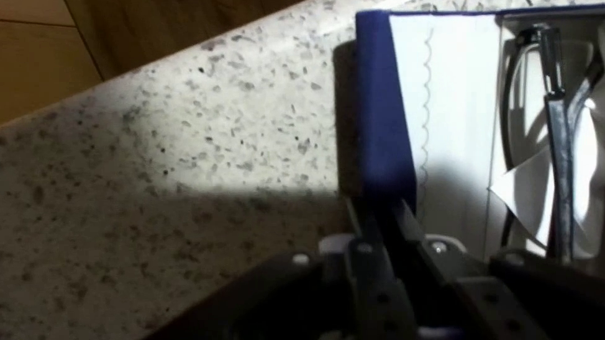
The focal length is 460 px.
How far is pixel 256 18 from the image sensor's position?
1.02 metres

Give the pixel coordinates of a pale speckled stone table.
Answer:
(238, 133)

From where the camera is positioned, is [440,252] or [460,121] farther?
[460,121]

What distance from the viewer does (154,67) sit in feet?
0.63

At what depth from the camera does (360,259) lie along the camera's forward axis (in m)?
0.12

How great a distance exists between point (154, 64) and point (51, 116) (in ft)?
0.17

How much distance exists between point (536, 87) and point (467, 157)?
0.04m

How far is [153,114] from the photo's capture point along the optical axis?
7.68 inches

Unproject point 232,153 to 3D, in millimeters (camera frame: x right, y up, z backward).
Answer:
(-31, 7, -199)

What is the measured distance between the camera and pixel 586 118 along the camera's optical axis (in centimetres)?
17.8

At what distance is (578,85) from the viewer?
0.18 metres

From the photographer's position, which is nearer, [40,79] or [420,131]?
[420,131]

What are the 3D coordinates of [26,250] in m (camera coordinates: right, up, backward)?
(-0.129, -0.038, -0.210)

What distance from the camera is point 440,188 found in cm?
19.3

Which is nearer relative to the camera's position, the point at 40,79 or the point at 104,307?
the point at 104,307

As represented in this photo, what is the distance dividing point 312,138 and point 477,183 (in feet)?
0.24

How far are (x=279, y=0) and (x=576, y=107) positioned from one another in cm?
91.5

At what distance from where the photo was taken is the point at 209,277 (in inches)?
8.45
